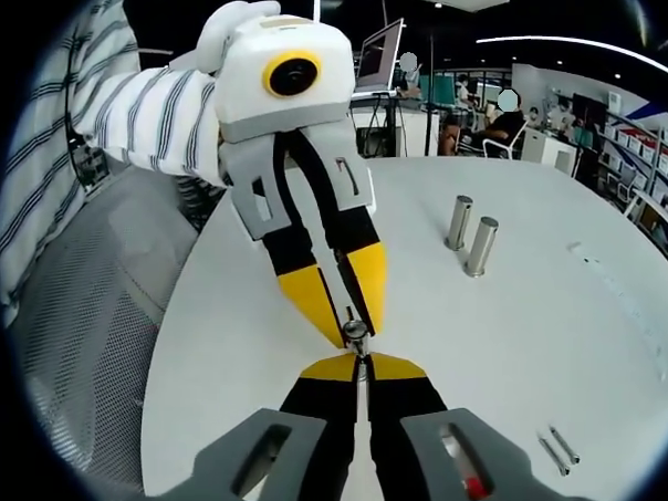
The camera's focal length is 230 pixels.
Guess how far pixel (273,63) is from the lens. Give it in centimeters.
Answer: about 7.4 cm
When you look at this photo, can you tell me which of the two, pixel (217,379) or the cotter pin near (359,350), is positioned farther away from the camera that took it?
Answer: pixel (217,379)
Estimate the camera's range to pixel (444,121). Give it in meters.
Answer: about 1.803 m
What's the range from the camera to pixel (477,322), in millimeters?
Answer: about 177 mm
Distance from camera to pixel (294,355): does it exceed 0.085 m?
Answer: yes
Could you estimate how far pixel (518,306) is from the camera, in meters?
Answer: about 0.179 m
